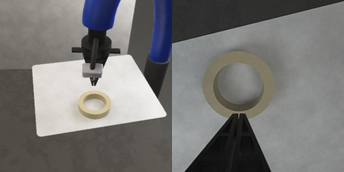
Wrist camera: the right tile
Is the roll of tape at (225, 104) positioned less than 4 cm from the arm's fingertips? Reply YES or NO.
NO

